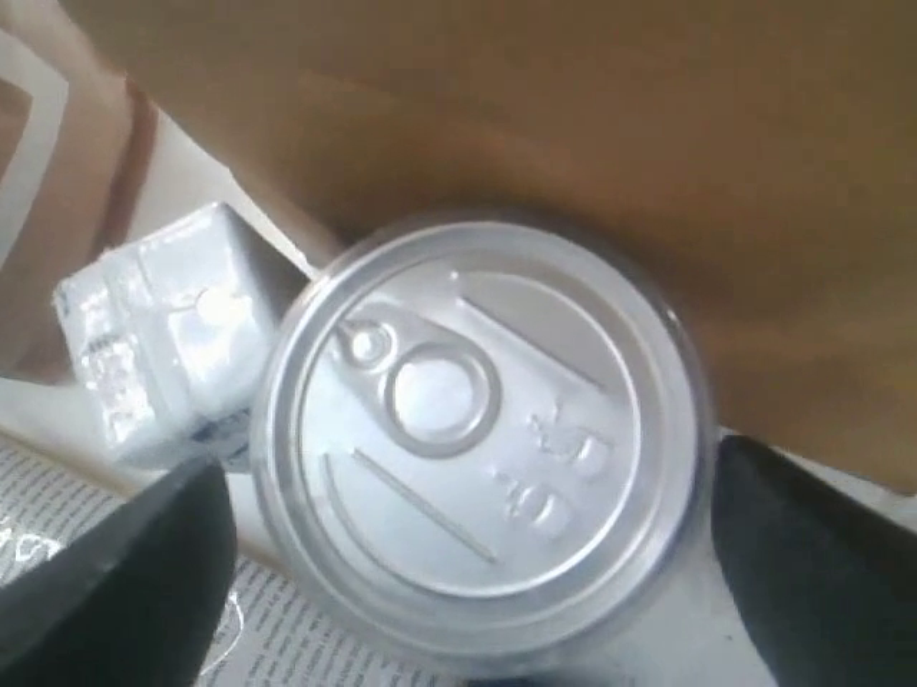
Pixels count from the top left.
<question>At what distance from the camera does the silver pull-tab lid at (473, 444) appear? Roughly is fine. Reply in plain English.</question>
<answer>The distance from the camera to the silver pull-tab lid at (473, 444) comes out to 0.11 m.</answer>
